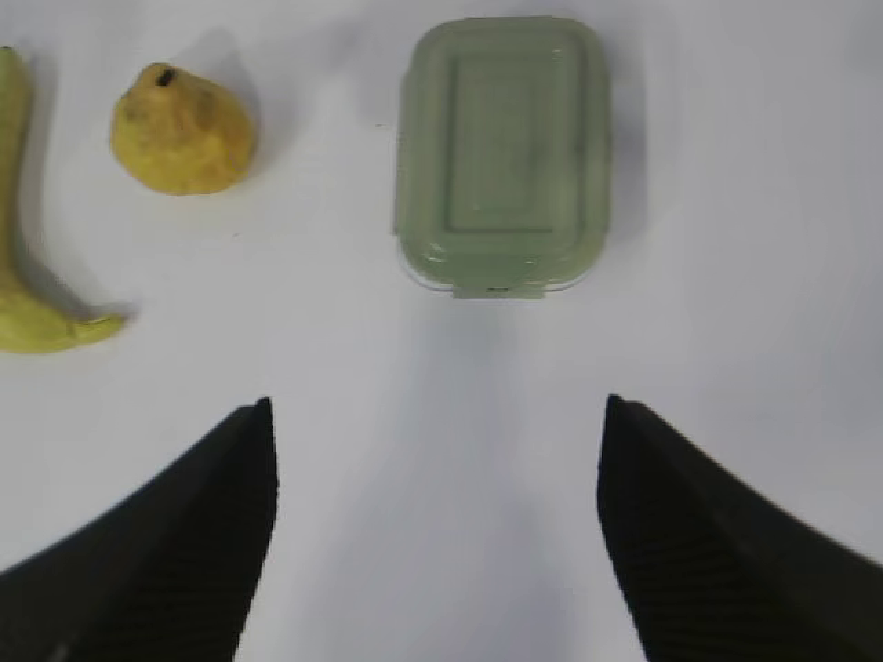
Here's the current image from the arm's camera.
To sit at the horizontal centre of the frame, the pear should move right.
For the lunch box at (500, 153) to get to the banana, it must be dragged across the image to the left.
Sliding the banana over to the lunch box at (500, 153) would move it in the image in this vertical direction: up.
